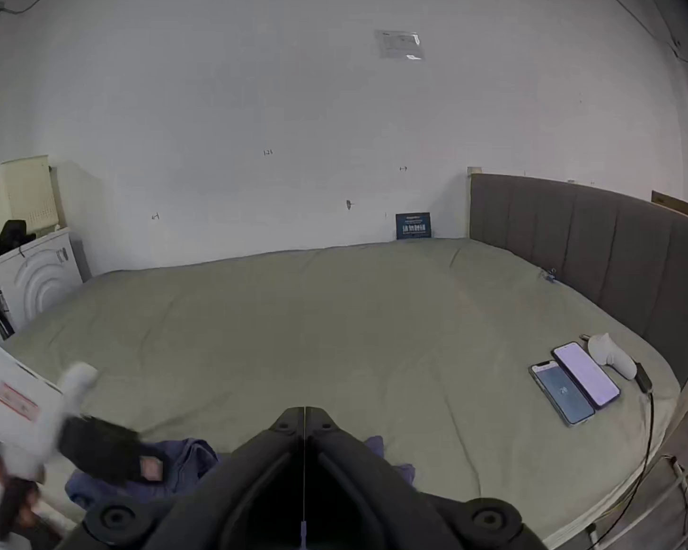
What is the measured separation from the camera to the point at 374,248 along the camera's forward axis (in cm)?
110.2

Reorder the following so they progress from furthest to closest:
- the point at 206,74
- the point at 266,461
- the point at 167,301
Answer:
the point at 206,74, the point at 167,301, the point at 266,461

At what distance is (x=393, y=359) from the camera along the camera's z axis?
451 millimetres

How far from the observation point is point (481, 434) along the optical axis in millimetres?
291

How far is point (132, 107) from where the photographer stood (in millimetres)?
892

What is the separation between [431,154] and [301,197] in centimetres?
65.2

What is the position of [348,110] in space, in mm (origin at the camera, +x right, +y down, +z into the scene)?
(43, -735, 1068)

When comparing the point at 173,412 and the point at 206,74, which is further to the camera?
the point at 206,74

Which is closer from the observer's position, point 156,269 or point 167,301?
point 167,301

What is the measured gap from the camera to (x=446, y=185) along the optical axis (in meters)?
1.23

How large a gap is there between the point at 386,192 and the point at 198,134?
91.6 cm

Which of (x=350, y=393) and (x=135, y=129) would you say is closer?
(x=350, y=393)

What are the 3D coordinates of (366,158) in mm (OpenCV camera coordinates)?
(114, -528, 1153)

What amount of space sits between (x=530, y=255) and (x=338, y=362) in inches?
28.85

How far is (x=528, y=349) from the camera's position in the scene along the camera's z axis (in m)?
0.43

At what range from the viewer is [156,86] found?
882 millimetres

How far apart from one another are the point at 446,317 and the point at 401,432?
0.31 meters

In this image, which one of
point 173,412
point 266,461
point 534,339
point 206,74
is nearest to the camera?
point 266,461

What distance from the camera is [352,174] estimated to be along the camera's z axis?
3.838 ft

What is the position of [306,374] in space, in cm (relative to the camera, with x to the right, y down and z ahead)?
(-6.0, 16.5, 42.4)

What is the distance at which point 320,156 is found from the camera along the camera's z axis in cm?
112.7

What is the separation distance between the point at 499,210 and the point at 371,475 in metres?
1.11

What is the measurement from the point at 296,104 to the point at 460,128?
779 mm
